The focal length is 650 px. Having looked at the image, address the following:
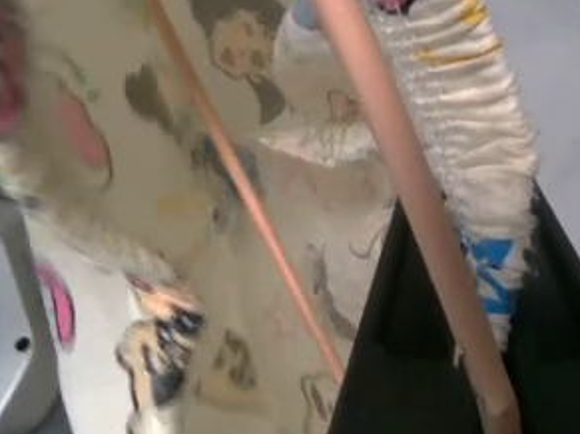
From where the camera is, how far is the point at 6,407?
0.36 meters

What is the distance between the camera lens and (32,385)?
364 mm

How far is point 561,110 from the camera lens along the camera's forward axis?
130.2 cm

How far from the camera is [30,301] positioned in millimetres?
372

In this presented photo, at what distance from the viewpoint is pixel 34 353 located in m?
0.36
